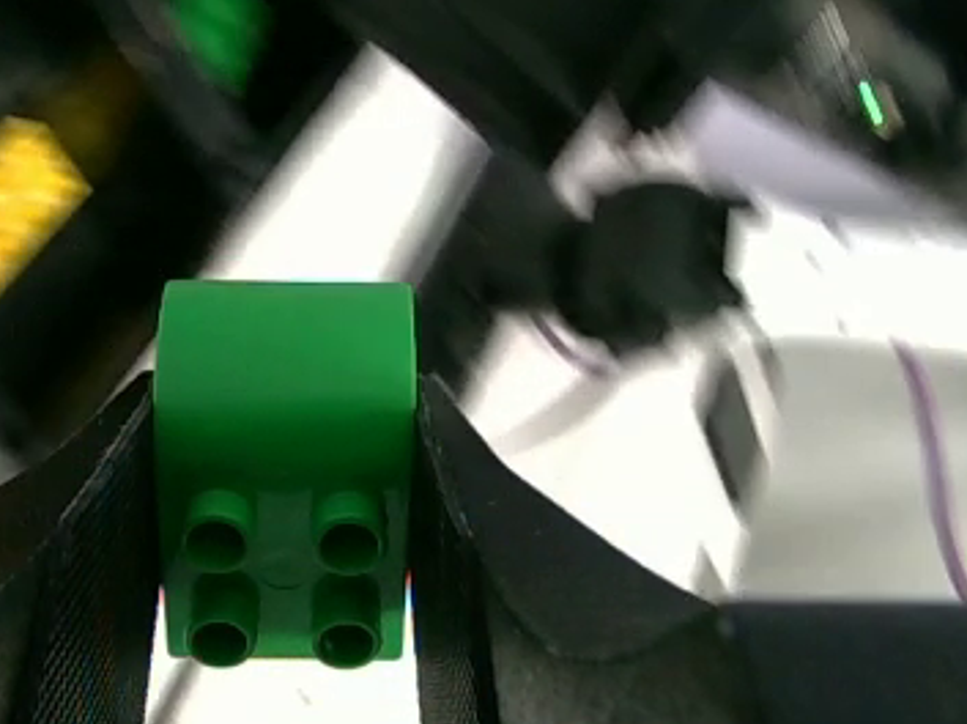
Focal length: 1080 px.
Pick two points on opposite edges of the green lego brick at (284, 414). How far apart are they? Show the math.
True size ≈ 4.8 cm
Edges: (279, 655), (287, 285)
Size in the image = √((287 - 279)² + (655 - 285)²) = 370 px
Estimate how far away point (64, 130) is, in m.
0.363
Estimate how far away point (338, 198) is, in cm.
51.5
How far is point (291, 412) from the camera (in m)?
0.124
